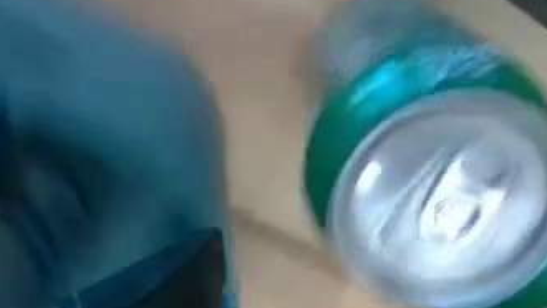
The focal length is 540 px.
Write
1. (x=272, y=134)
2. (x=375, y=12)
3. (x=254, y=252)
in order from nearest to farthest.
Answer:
1. (x=375, y=12)
2. (x=272, y=134)
3. (x=254, y=252)

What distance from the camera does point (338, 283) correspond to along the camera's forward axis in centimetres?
26.9

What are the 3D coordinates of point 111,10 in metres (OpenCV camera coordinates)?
(-0.060, -0.055, 0.220)

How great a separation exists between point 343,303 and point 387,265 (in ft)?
0.535

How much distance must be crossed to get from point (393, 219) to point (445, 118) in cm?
2.5

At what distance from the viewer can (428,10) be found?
0.208 m

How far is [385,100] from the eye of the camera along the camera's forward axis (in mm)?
114

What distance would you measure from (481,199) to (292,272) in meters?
0.167

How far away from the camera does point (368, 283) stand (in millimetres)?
122

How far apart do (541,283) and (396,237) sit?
4.7 cm

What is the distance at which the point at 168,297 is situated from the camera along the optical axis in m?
0.083

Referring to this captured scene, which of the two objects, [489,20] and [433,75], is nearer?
[433,75]

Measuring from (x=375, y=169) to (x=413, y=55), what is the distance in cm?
3.0

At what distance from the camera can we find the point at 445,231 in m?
0.115

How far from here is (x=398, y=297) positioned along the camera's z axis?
0.123 m

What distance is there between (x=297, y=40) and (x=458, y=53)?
106mm

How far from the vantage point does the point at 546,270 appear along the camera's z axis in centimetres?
13.2

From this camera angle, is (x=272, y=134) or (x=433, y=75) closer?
(x=433, y=75)

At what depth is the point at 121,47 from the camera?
21.4 centimetres

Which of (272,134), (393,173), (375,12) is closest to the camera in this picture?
(393,173)

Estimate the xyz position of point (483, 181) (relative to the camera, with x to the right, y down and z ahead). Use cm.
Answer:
(4.5, 0.6, 11.0)

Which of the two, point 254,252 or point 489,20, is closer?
point 489,20

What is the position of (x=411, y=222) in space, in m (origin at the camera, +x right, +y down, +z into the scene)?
(0.031, 0.015, 0.115)
